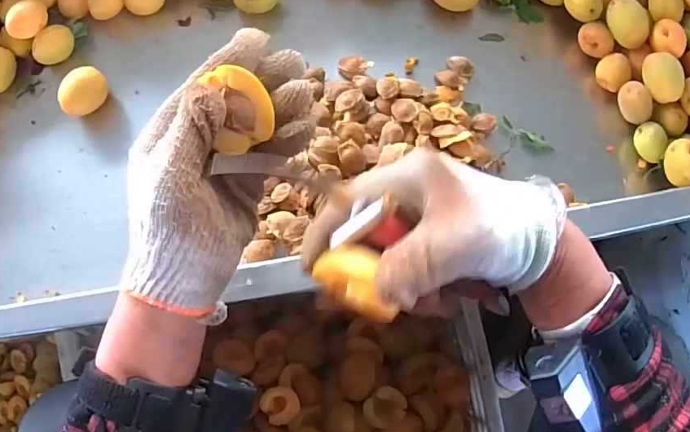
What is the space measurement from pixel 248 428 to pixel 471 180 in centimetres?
42.6

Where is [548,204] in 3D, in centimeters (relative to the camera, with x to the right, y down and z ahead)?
(11.0, -0.8, 25.4)

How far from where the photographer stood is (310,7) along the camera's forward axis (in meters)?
0.48

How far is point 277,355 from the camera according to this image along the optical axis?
57.8 cm

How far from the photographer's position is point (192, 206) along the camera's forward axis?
247 millimetres

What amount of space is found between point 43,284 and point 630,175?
1.911ft

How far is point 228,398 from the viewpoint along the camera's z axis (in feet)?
0.94

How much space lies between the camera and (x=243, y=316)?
2.211 feet

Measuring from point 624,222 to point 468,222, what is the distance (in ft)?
0.75

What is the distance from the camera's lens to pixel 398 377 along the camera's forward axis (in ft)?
1.79

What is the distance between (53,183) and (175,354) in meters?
0.26

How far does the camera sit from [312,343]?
1.910ft

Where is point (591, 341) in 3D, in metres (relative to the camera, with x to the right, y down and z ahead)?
(0.140, 0.064, 0.249)

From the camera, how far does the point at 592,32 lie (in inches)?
17.32

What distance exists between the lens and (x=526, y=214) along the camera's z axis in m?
0.24

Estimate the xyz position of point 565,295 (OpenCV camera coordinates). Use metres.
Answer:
(0.124, 0.041, 0.258)

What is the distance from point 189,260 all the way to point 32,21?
350 mm
